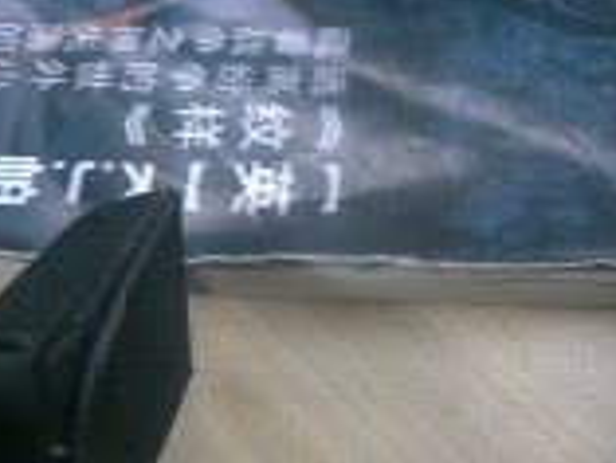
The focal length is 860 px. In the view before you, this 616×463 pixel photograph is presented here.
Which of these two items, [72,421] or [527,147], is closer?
[72,421]

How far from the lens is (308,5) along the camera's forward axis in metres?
0.124

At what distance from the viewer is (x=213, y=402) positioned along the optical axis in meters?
0.113

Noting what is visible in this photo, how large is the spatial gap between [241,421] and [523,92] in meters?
0.058

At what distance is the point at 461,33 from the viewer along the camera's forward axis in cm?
12.0

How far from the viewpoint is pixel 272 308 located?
4.59 inches

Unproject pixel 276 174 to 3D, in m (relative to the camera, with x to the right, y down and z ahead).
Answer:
(-0.004, -0.008, 0.116)

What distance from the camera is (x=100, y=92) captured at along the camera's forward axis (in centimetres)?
12.3

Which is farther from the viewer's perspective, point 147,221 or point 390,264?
point 390,264

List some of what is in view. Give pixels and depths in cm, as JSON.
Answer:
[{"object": "magazine", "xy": [425, 272], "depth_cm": 10.9}]

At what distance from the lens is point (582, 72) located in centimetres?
11.6

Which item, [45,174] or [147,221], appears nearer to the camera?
[147,221]

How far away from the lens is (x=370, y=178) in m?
0.114

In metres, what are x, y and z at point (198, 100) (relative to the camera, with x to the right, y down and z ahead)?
(-0.015, -0.019, 0.121)

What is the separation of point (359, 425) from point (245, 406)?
1.5 cm

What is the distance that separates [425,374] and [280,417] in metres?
0.019

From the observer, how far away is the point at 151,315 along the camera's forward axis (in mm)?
84

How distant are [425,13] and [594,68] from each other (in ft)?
0.083
